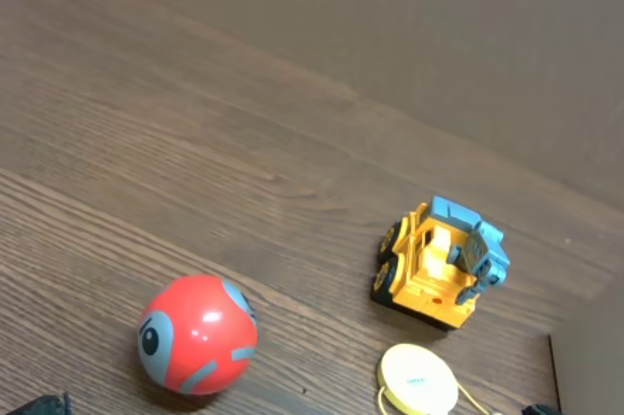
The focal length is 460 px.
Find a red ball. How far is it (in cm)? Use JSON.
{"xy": [198, 327], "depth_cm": 20.7}
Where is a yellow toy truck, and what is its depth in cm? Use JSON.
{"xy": [441, 256], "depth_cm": 29.5}
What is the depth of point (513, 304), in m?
0.379
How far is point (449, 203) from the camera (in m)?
0.326
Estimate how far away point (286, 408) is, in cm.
25.4
